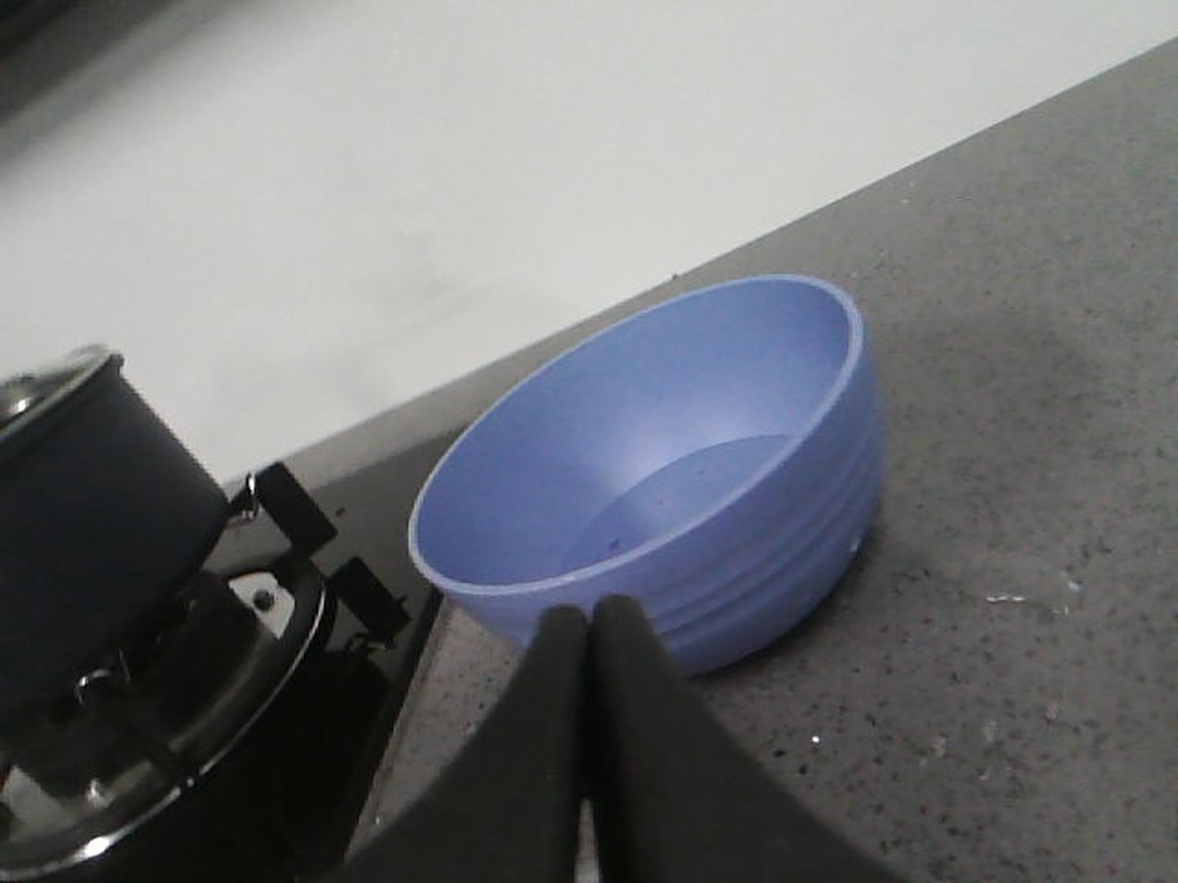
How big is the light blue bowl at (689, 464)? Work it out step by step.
Actual span ~ 12.1 cm
Edges: (457, 601), (875, 392)
Apparent span = sqrt((875 - 457)**2 + (601 - 392)**2) = 467 px
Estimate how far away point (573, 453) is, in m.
0.342
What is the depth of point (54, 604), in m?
0.320
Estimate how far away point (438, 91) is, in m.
0.537
